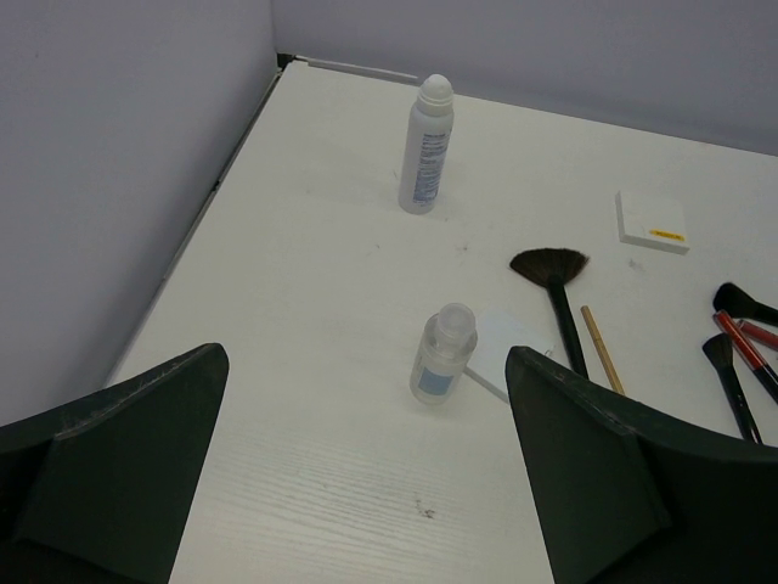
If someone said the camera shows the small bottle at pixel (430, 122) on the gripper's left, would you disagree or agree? disagree
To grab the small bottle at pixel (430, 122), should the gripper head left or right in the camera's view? right
